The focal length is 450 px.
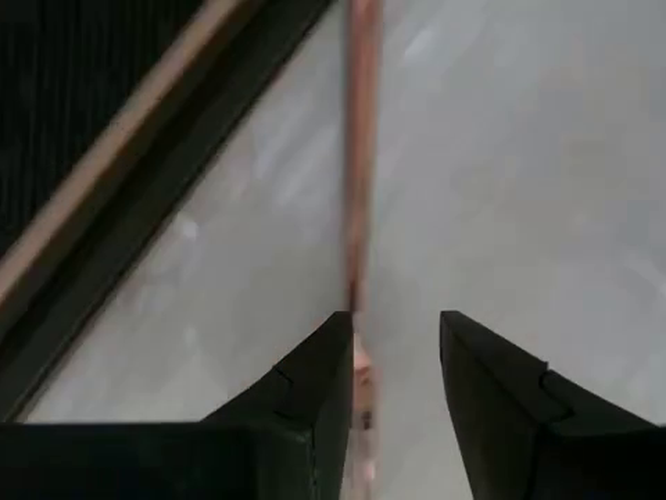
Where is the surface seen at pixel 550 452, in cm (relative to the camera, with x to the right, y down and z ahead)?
(3.0, 2.8, 5.9)

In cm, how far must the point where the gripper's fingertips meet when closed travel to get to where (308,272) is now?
6.9

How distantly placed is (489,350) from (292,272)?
99 mm

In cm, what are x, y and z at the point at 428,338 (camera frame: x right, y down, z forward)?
(3.8, 3.5, 17.8)

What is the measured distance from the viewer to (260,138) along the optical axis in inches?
6.59

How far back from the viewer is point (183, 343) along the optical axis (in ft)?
0.538

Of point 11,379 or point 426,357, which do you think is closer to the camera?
point 11,379

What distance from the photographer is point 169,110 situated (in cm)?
15.1

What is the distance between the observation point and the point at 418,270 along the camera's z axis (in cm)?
17.7

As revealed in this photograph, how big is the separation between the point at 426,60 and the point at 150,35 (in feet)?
0.342

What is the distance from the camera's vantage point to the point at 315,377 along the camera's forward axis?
71 millimetres

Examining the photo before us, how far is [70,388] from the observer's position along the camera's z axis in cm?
15.8

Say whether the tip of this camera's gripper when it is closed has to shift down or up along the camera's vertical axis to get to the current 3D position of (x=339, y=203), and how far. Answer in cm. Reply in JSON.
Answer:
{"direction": "up", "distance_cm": 3.8}

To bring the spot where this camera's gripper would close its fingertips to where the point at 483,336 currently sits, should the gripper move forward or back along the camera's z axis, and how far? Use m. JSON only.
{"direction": "back", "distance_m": 0.021}

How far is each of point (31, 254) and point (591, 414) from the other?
0.161 metres

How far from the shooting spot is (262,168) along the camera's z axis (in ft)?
0.550

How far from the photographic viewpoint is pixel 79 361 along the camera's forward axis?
0.521 ft

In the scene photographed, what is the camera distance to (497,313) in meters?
0.183

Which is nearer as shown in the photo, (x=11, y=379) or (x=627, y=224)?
(x=11, y=379)

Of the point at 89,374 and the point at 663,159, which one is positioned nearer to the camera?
the point at 89,374

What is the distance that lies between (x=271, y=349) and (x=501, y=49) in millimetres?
152

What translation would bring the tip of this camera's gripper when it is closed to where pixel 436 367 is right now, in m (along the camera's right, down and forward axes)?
(0.024, 0.027, 0.070)

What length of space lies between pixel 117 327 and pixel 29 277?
31mm

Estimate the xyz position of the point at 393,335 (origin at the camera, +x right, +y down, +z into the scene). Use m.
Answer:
(0.024, 0.034, 0.176)
